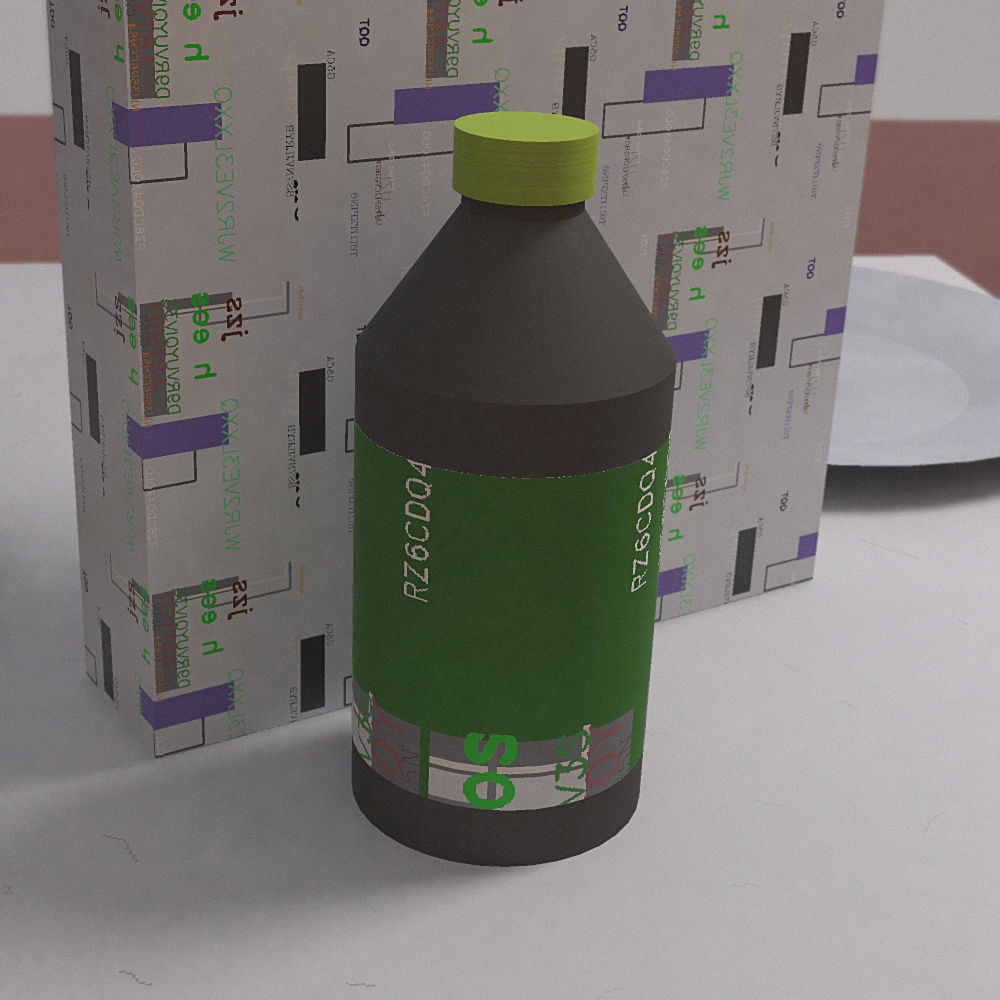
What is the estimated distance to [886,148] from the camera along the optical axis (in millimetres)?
5011

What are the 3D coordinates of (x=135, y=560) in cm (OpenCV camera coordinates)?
(-8.6, 1.4, 41.3)

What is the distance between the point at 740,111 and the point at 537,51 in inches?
2.62

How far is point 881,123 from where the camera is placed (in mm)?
5345

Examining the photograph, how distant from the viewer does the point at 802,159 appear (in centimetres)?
47.1

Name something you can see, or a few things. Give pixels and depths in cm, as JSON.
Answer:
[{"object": "bottle", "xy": [508, 516], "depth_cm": 35.9}]

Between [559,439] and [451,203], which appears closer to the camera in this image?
[559,439]

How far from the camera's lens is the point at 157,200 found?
0.375m

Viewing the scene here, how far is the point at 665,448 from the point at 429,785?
91 mm

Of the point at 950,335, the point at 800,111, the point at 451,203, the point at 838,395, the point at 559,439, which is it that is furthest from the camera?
the point at 950,335

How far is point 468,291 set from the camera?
14.02 inches

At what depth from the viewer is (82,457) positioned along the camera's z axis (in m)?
0.432

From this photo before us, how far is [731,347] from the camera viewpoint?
0.481 m

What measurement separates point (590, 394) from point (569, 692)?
0.223ft

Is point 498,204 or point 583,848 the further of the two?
point 583,848

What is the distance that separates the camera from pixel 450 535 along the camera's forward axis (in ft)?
1.192

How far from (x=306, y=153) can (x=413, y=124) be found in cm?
2.8

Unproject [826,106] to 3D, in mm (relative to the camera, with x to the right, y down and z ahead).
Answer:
(87, -105, 468)
